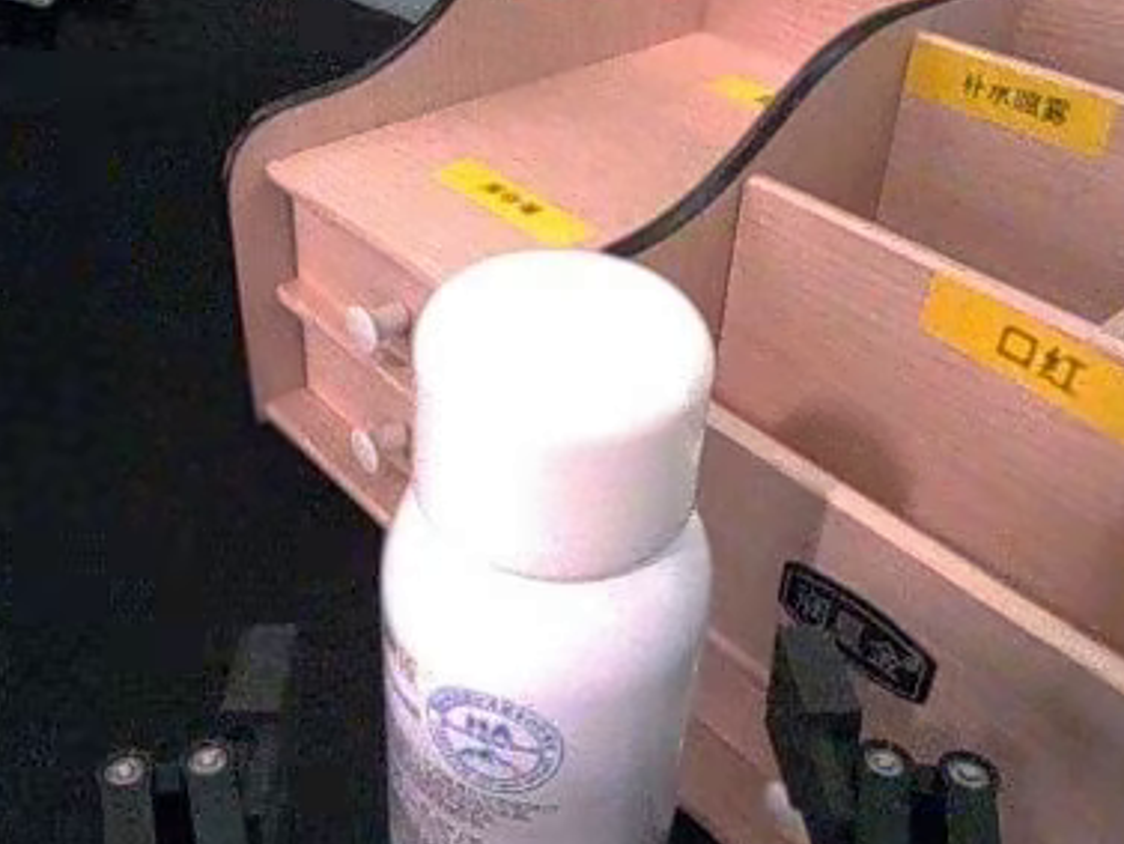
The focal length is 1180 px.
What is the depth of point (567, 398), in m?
0.124
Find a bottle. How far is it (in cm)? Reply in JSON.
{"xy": [544, 556], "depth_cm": 13.3}
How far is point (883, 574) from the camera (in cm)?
18.9
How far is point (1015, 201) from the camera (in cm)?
27.6
